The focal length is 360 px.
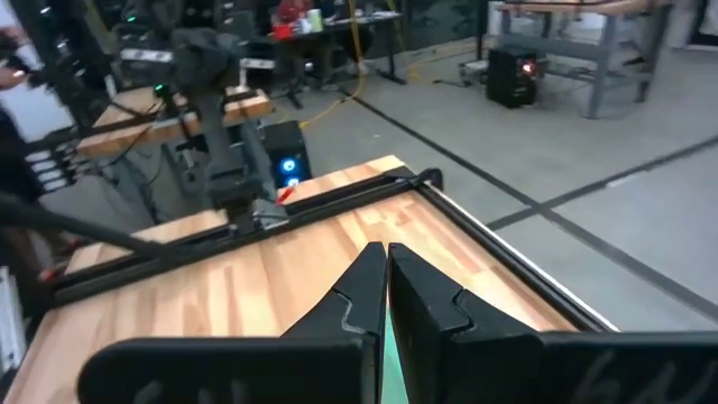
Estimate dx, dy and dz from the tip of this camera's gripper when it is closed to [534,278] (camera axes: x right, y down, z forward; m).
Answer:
(0.247, 0.096, 0.419)

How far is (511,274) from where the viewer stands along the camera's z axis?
56.0 cm

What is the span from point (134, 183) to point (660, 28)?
12.347 feet

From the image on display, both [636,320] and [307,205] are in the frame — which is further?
[636,320]

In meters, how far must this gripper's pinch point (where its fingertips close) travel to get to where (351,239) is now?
0.583

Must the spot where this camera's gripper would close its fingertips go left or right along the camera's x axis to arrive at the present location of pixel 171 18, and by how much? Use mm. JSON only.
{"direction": "left", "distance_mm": 226}

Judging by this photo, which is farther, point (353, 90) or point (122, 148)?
point (353, 90)

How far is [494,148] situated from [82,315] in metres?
2.717

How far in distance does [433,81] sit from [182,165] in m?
3.197

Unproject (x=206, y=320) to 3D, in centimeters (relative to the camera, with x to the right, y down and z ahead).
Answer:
(-23.2, 18.7, 56.4)

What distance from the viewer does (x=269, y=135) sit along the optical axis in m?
2.335

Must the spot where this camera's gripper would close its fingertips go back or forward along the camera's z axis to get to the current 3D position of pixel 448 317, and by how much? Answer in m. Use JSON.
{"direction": "back", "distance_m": 0.044}

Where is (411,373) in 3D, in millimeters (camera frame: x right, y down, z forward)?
(12, 39, 82)

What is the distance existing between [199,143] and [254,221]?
3.158 feet

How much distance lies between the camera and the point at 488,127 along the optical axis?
312.3cm

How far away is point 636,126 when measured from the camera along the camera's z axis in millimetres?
2771

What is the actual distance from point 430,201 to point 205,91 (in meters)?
0.491

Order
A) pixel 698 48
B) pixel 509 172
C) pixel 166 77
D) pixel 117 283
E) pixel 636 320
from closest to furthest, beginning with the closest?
pixel 166 77 < pixel 117 283 < pixel 636 320 < pixel 509 172 < pixel 698 48

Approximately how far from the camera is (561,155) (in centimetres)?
256.0

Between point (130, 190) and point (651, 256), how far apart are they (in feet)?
7.761

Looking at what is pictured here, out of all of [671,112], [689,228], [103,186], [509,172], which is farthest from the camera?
[671,112]

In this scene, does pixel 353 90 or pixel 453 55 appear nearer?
pixel 353 90

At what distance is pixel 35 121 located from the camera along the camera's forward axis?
59.00 inches

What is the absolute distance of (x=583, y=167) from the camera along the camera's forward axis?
7.795 ft

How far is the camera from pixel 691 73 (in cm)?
349.9

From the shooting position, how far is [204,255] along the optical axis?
69.3 cm

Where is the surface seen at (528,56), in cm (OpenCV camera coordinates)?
(150.3, -124.9, 317.2)
